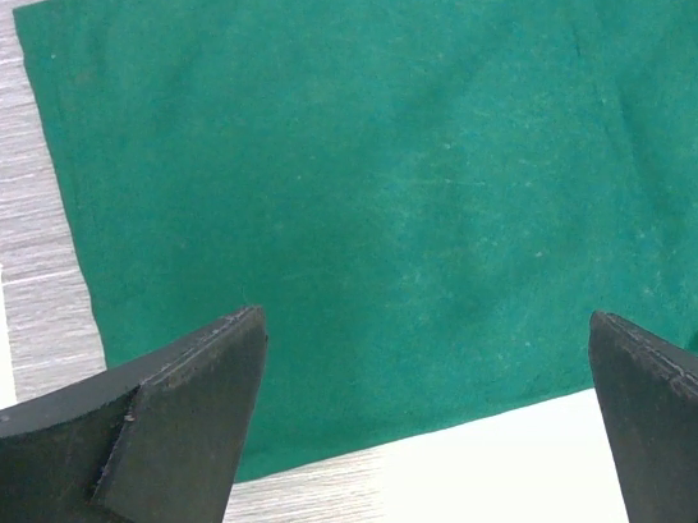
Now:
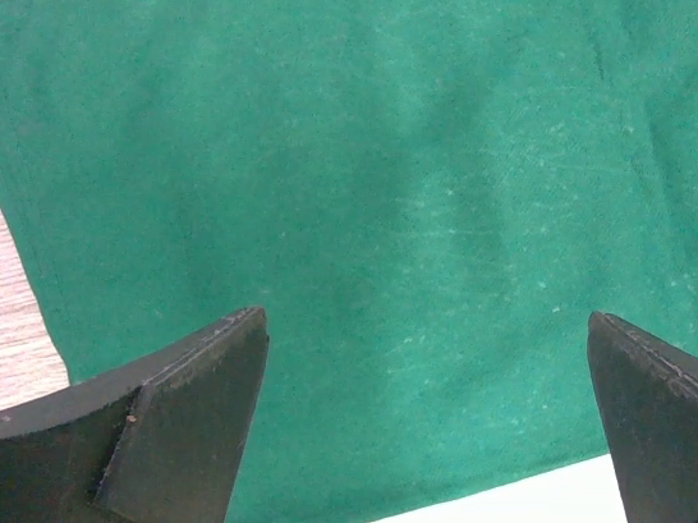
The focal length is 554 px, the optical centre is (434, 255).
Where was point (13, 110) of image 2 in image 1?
[71, 64]
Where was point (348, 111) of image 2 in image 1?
[362, 77]
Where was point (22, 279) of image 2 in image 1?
[60, 213]
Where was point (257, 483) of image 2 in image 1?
[259, 409]
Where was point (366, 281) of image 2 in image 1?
[370, 223]
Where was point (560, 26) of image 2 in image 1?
[544, 13]
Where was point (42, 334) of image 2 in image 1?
[72, 263]
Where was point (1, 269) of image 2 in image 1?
[42, 203]
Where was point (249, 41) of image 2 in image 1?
[281, 16]
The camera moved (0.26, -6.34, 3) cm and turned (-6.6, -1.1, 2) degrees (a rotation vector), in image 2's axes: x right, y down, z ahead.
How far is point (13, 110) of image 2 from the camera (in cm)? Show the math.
In image 1: (71, 64)
Lens distortion: small
Without the rotation = (71, 64) rotated by (6.6, 1.1, -2) degrees = (62, 6)
Shift in y = 6 - 110 = -104 px
Pixels from centre = 6 - 255 = -249 px
Depth = (focal length * move down - pixels from centre * move ahead) / shift = (554 * (-6.34) - (-249) * 3) / (-104) = (-3512.36 - (-747)) / (-104) = -2765.36 / (-104) = 26.6 cm
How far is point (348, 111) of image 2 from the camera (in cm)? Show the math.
In image 1: (362, 77)
Lens distortion: small
Without the rotation = (362, 77) rotated by (6.6, 1.1, -2) degrees = (362, 7)
Shift in y = 7 - 111 = -104 px
Pixels from centre = 7 - 255 = -248 px
Depth = (focal length * move down - pixels from centre * move ahead) / shift = (554 * (-6.34) - (-248) * 3) / (-104) = (-3512.36 - (-744)) / (-104) = -2768.36 / (-104) = 26.6 cm
